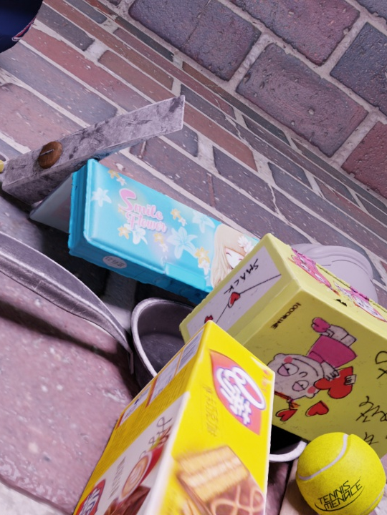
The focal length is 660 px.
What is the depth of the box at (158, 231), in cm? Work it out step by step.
Endpoints: (52, 193), (225, 277)
True size: about 19.5 cm
Size in the image = sqrt((225 - 52)^2 + (277 - 193)^2) = 192 px
Distance = focal length * true size / size in the image = 660 * 19.5 / 192 = 67.0 cm
